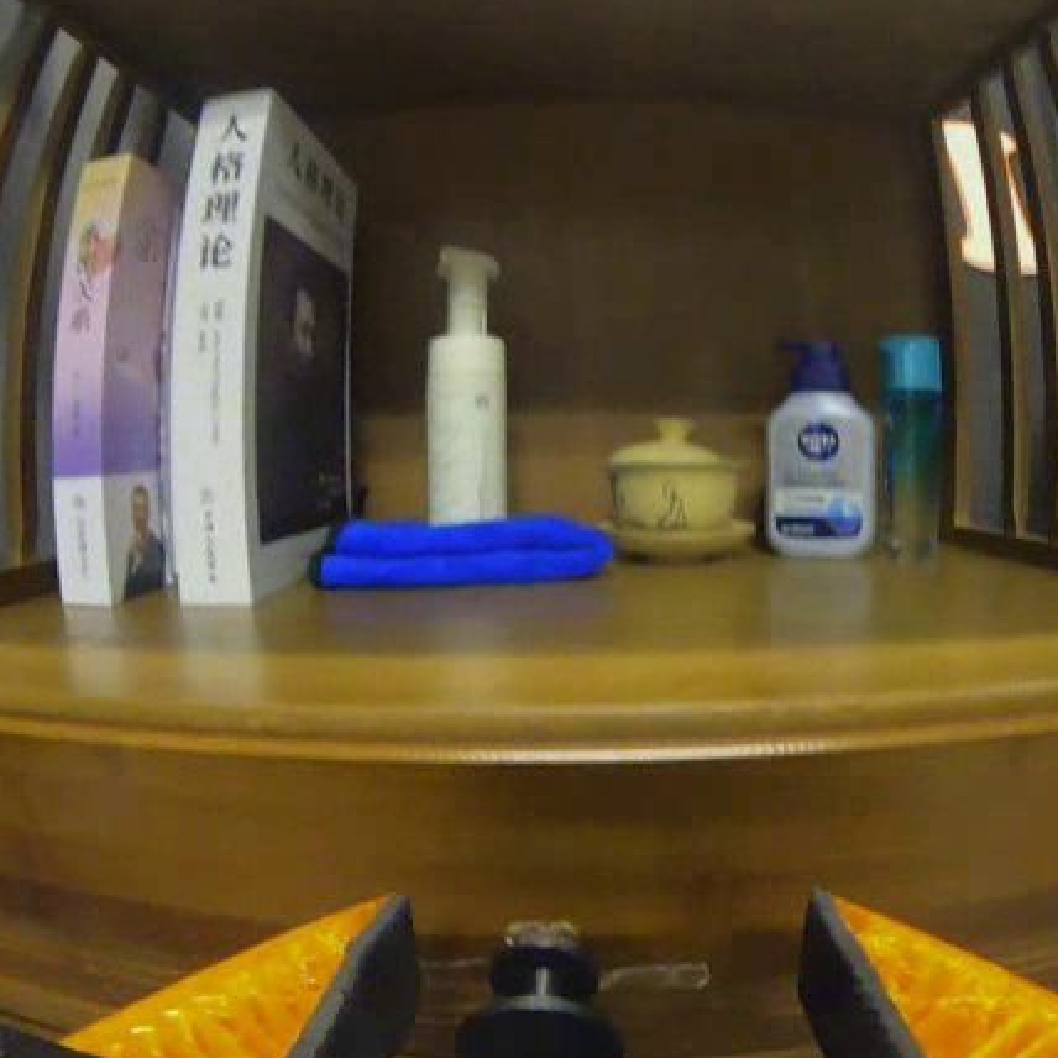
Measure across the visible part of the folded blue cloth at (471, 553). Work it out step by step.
Real size ≈ 13.3 cm
Edges: (319, 556), (611, 551)
Apparent size = sqrt((611 - 319)^2 + (556 - 551)^2) = 292 px
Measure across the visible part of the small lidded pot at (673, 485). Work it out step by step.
Real size ≈ 6.6 cm
Edges: (612, 493), (740, 487)
Apparent size = sqrt((740 - 612)^2 + (493 - 487)^2) = 128 px
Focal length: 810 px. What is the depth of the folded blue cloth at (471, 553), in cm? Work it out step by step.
Distance = focal length * real size / apparent size = 810 * 13.3 / 292 = 36.9 cm
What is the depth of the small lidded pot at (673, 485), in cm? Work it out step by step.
Distance = focal length * real size / apparent size = 810 * 6.6 / 128 = 41.8 cm
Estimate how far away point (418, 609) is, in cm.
29.8
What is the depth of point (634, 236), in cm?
49.0
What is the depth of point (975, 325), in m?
0.477
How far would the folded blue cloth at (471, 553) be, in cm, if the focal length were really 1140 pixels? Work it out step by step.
Distance = focal length * real size / apparent size = 1140 * 13.3 / 292 = 51.9 cm
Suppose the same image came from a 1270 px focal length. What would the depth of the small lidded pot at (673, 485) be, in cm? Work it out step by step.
Distance = focal length * real size / apparent size = 1270 * 6.6 / 128 = 65.5 cm
